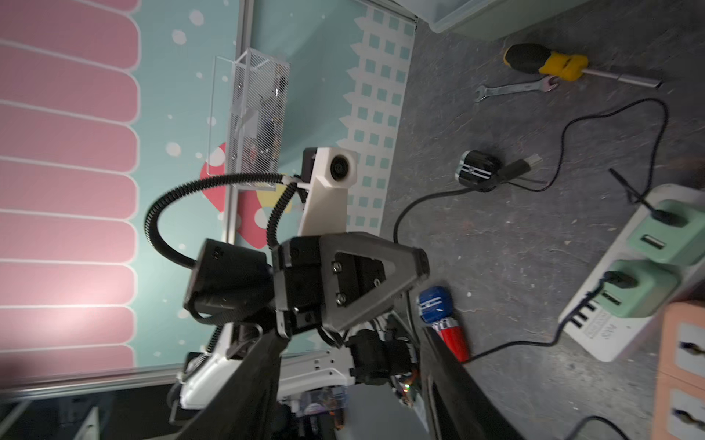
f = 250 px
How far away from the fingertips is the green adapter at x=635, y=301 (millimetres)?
239 millimetres

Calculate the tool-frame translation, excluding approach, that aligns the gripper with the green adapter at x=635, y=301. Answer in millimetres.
Right: 219 millimetres and down: 52 millimetres

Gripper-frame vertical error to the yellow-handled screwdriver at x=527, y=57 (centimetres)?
Up: 12 centimetres

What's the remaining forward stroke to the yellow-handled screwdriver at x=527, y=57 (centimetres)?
33 centimetres

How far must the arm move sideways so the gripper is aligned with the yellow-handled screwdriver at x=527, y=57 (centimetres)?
Right: 24 centimetres

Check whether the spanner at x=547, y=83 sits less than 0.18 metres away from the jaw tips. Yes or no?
No

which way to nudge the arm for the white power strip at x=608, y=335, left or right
Right

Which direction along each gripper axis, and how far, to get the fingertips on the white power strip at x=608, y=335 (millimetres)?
Right: 246 millimetres, down: 113 millimetres and forward: 100 millimetres

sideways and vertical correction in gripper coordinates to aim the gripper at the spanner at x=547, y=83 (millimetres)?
Right: 265 millimetres and up: 86 millimetres

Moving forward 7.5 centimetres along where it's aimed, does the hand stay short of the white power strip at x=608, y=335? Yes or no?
Yes

